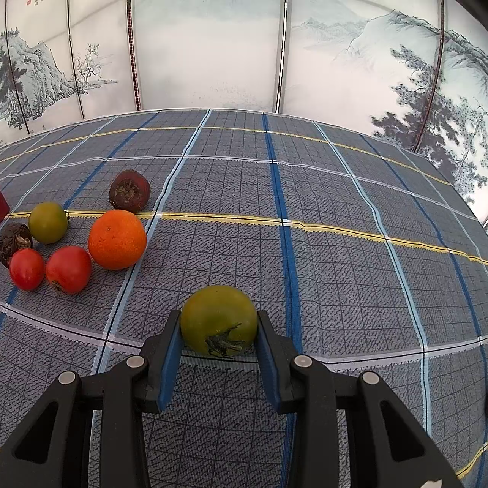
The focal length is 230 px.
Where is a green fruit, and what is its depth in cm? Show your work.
Position in the image: (218, 321)
Opposite edges: (180, 321), (257, 321)
Size in the image = 257 − 180 = 77 px
Actual size ≈ 3.5 cm
Distance from the camera = focal length × actual size / size in the image = 230 × 3.5 / 77 = 10.5 cm
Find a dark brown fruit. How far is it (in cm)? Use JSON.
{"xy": [129, 189], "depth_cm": 17.4}
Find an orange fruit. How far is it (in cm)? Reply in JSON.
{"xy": [117, 237], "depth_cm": 13.2}
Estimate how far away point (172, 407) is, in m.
0.097
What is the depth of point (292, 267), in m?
0.152
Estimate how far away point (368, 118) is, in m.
0.518
